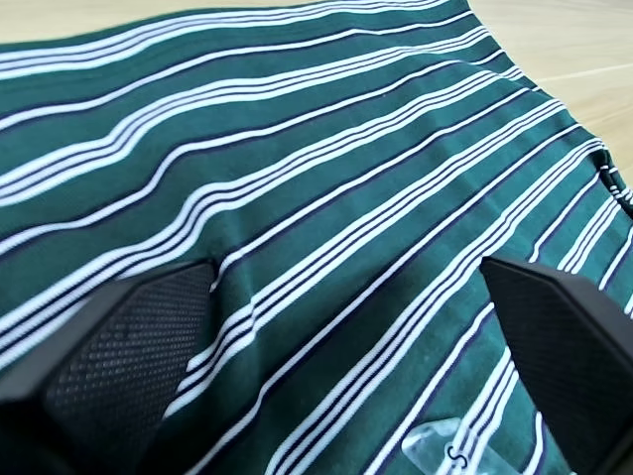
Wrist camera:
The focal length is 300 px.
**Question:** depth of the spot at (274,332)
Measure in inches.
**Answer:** 3.9

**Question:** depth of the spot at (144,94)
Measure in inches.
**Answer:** 5.0

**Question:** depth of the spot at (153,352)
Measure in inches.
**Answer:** 2.7

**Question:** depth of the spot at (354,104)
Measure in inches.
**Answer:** 6.3

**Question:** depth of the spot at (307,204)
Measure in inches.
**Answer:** 4.8

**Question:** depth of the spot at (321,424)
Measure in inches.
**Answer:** 3.5

